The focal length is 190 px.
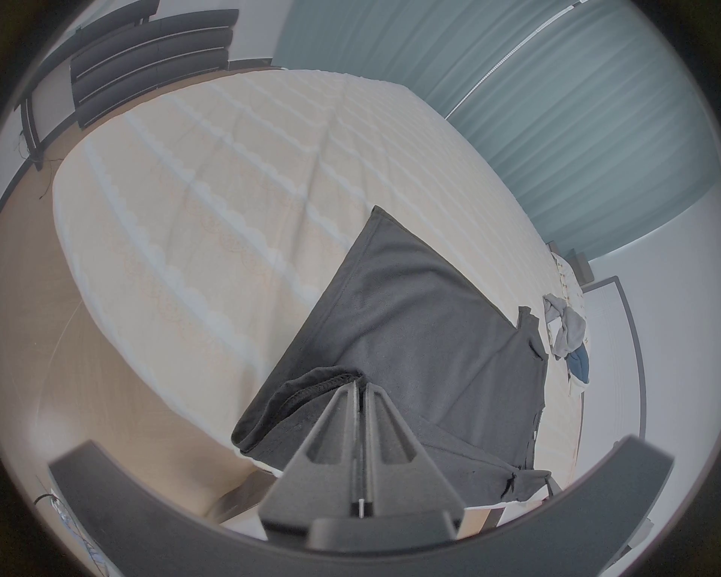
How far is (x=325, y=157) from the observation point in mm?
248

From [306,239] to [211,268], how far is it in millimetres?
95

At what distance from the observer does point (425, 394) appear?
0.192 meters

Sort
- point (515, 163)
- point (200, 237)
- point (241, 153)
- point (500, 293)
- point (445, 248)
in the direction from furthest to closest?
point (515, 163) > point (500, 293) > point (445, 248) > point (241, 153) > point (200, 237)

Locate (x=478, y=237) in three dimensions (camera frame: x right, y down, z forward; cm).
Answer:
(26.8, -11.3, 39.0)

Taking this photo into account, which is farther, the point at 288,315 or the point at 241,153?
the point at 241,153

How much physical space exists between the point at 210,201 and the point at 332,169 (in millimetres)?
163

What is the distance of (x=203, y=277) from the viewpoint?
0.136 m

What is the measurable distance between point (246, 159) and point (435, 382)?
1.138 ft

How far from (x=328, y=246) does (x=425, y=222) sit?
0.604 ft

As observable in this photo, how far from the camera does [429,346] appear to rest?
0.217m

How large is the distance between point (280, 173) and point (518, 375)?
1.725 ft

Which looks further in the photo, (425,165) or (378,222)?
(425,165)

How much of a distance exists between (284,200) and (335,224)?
0.063m

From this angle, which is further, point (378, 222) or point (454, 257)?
point (454, 257)

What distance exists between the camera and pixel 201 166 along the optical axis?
0.157 m

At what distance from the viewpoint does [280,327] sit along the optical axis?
15.6cm

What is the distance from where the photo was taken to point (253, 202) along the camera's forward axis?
0.177m

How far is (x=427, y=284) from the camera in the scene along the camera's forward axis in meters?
0.245

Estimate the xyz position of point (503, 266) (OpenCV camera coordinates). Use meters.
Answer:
(0.362, -0.056, 0.419)

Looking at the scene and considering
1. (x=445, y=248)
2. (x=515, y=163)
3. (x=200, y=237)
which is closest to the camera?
(x=200, y=237)

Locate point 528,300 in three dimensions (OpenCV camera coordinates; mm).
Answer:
(482, 35, 448)

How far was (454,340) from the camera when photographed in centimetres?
23.9
